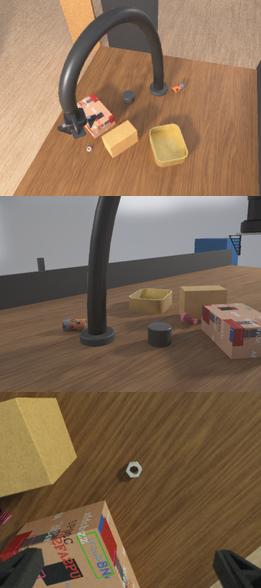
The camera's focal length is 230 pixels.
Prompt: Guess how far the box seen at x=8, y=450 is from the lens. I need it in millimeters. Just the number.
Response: 170

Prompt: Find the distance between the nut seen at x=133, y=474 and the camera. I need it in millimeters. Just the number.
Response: 268

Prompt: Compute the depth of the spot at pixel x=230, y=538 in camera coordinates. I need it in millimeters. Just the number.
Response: 308

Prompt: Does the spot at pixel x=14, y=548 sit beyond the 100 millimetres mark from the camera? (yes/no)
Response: Yes

